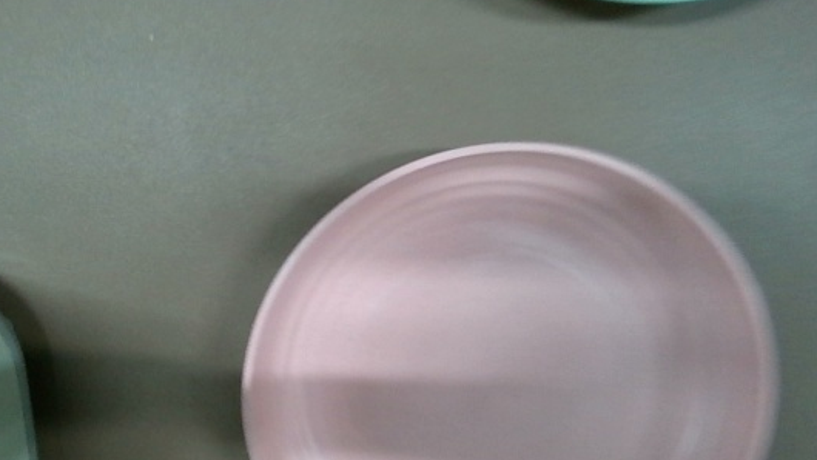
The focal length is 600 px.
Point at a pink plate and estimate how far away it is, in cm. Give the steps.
Position in the image: (512, 383)
Edges: (244, 426), (773, 336)
Size in pixels = sqrt((773 - 244)**2 + (426 - 336)**2) = 537 px
Physical size ~ 21.2 cm
Depth = focal length * physical size / size in pixels = 600 * 21.2 / 537 = 23.7 cm
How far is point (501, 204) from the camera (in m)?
0.230
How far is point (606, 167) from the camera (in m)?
0.218
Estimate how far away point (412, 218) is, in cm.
23.2
